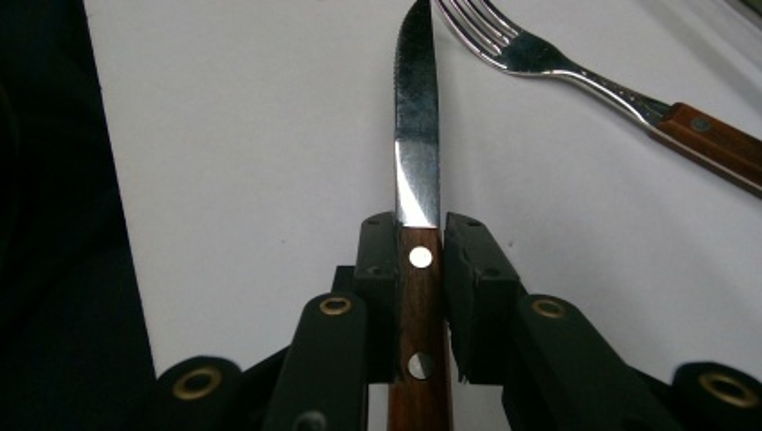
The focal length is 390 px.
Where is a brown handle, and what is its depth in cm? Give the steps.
Pixel: (707, 140)
Endpoints: (706, 165), (728, 126)
Apparent size = sqrt((728 - 706)^2 + (165 - 126)^2) = 45 px
Physical size ≈ 1.4 cm
Distance = focal length * physical size / apparent size = 390 * 1.4 / 45 = 12.1 cm
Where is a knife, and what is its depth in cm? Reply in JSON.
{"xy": [419, 390], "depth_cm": 8.1}
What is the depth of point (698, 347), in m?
0.112
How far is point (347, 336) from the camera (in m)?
0.061
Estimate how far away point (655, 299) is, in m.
0.118
